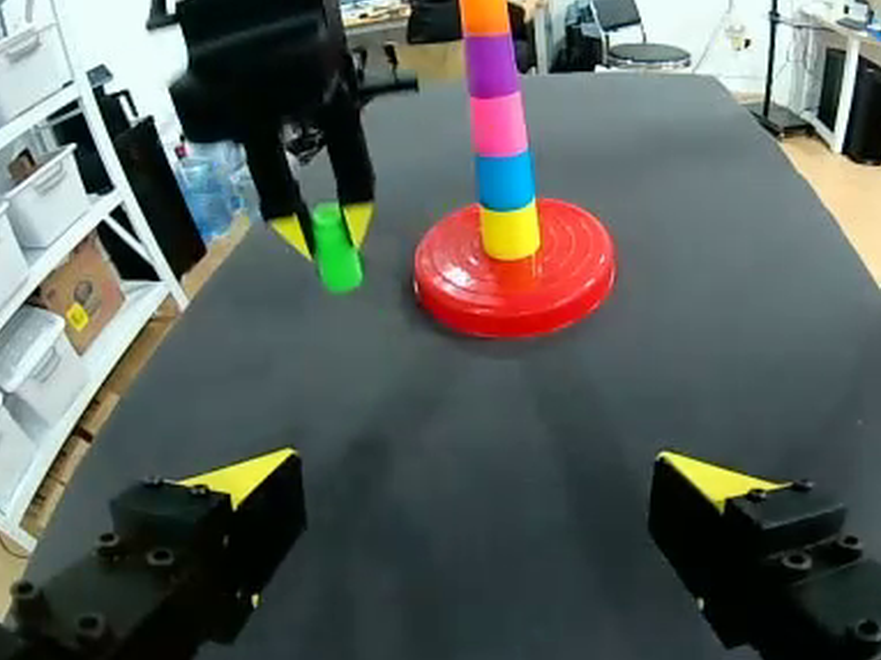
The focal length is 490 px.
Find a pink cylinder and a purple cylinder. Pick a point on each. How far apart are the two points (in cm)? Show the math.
Pink cylinder: at (501, 135), depth ~ 33.8 cm
Purple cylinder: at (490, 54), depth ~ 30.3 cm
Offset in the image plane ~ 4.9 cm
Depth offset = 33.8 - 30.3 = 3.5 cm
Distance = sqrt(offset in the image plane**2 + depth offset**2) = sqrt(4.9**2 + 3.5**2) = 6.0 cm
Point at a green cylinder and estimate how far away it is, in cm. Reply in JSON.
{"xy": [337, 255], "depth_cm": 30.2}
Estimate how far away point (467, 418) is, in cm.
31.1
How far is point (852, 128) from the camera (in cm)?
203.6
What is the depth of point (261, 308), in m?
0.432
